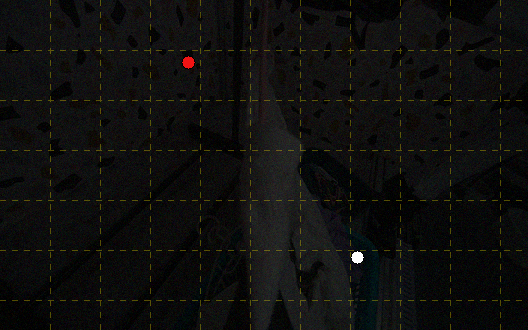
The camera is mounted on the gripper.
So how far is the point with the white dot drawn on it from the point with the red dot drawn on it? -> 30.9 in
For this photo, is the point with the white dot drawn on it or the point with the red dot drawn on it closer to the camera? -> The point with the white dot drawn on it
